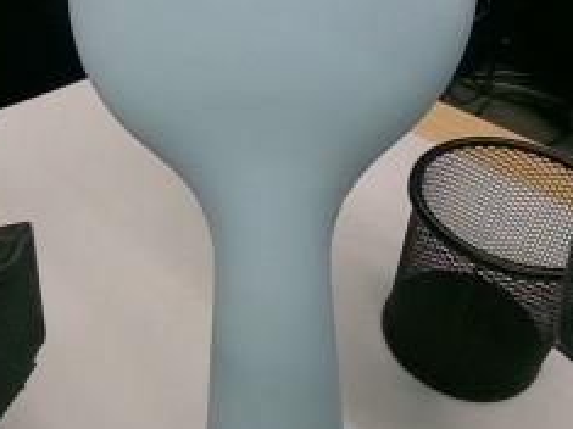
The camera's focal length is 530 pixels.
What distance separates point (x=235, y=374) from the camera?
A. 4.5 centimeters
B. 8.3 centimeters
B
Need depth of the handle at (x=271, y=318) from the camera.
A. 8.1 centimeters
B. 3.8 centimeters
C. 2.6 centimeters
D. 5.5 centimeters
A
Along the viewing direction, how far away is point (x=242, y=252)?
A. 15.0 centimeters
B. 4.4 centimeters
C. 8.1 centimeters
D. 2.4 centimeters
C
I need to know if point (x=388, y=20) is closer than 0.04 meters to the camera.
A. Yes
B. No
B
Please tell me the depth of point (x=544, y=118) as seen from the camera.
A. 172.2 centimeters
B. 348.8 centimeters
A
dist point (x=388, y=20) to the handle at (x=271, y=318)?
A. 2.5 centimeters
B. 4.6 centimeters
B
